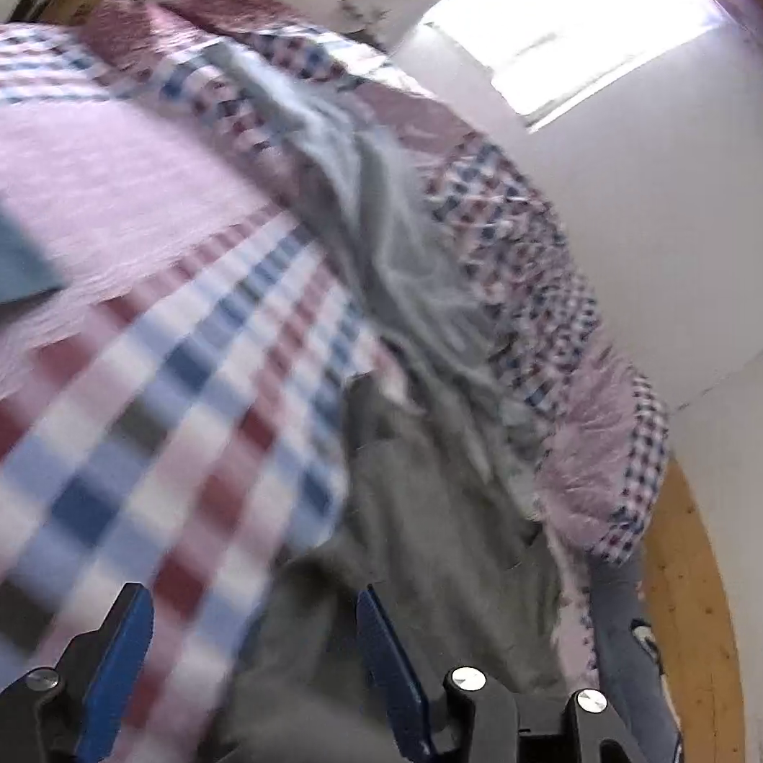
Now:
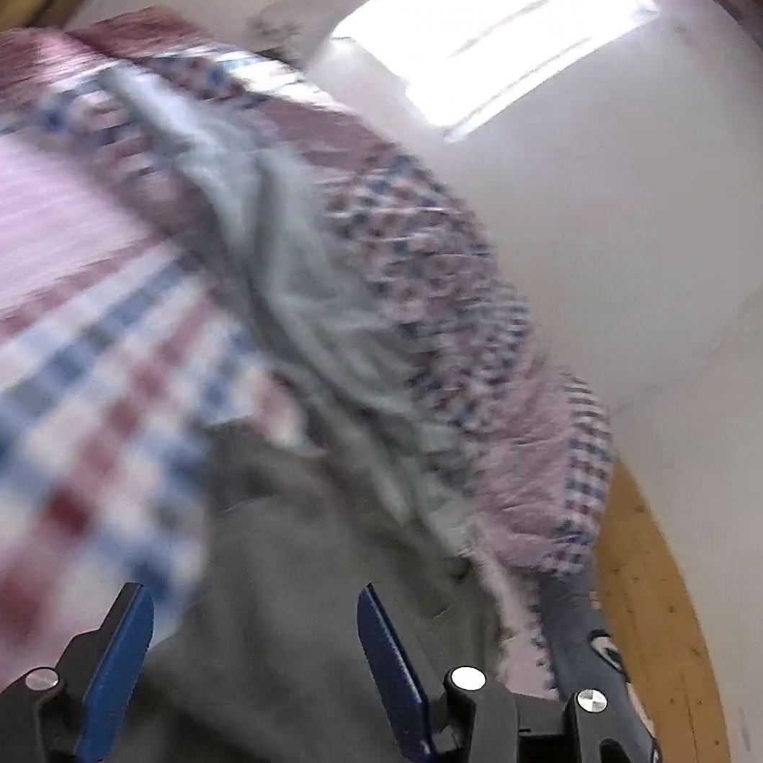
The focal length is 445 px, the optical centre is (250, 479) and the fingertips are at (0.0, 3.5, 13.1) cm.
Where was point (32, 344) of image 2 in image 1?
[202, 290]
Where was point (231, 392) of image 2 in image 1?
[352, 351]
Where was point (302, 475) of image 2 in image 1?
[411, 428]
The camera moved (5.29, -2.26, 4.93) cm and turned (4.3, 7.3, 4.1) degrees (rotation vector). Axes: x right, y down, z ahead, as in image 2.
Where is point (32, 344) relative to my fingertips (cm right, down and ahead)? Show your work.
In image 1: (202, 290)
Lens distortion: too large to triangulate
Depth by eye ≈ 23.5 cm
Right of the camera ≈ -13.1 cm
Down from the camera ≈ -8.1 cm
From the fingertips = (right, down, depth) - fingertips = (-13.1, -8.1, 23.5) - (0.0, 3.5, 13.1) = (-13.1, -11.6, 10.4) cm
Is that point where the fingertips would close? no
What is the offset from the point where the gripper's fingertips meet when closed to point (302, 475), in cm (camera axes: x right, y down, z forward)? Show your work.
In image 1: (411, 428)
Lens distortion: too large to triangulate
Depth by eye ≈ 36.1 cm
Right of the camera = (x - centre x) * depth / focal length = (302 - 250) * 36.1 / 445 = 4.2 cm
Down from the camera = (y - centre y) * depth / focal length = (475 - 479) * 36.1 / 445 = -0.3 cm
From the fingertips = (right, down, depth) - fingertips = (4.2, -0.3, 36.1) - (0.0, 3.5, 13.1) = (4.2, -3.8, 23.0) cm
Is that point where the fingertips would close? no
